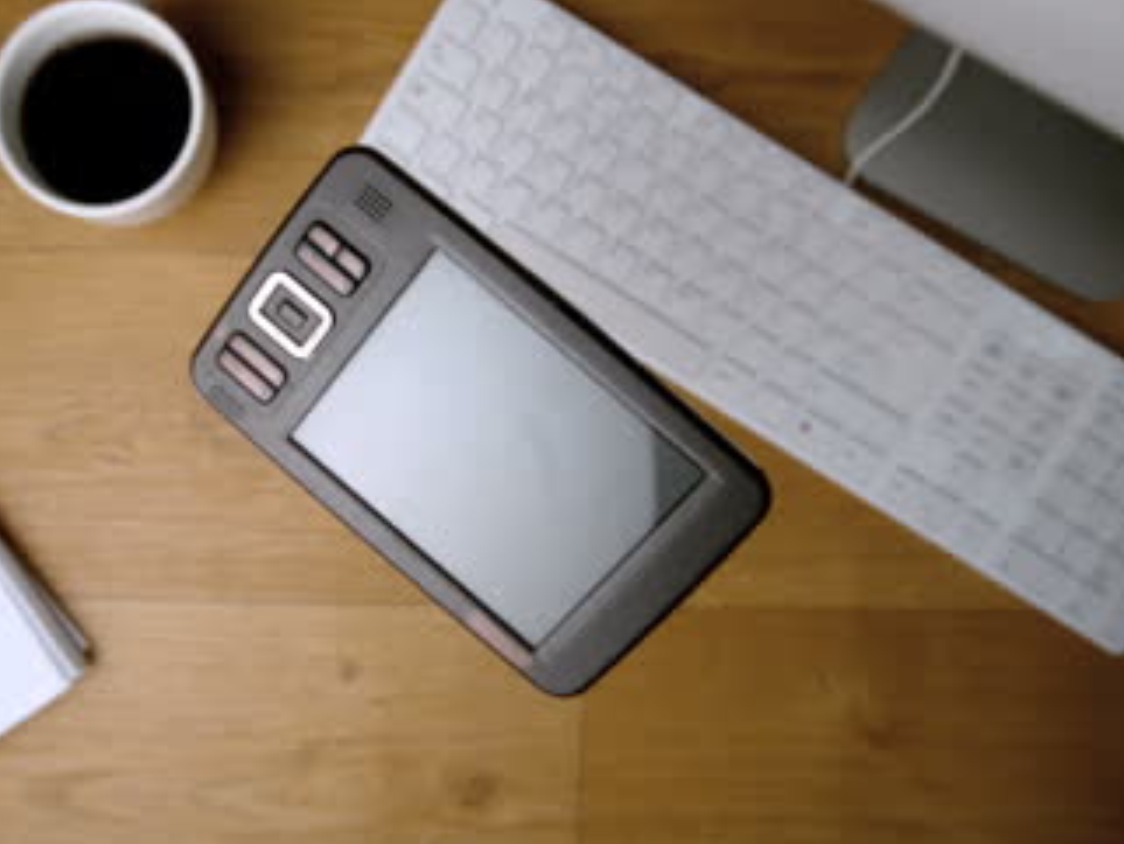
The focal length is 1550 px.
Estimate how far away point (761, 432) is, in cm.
66.8
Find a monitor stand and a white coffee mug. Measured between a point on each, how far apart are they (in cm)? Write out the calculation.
Monitor stand: at (1017, 173), depth ≈ 66.7 cm
White coffee mug: at (82, 29), depth ≈ 63.8 cm
Offset in the image plane ≈ 40.1 cm
Depth offset = 66.7 − 63.8 = 2.9 cm
Total distance = √(offset in the image plane² + depth offset²) = √(40.1² + 2.9²) = 40.2 cm
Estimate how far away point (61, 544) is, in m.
0.695
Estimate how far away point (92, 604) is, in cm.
69.5
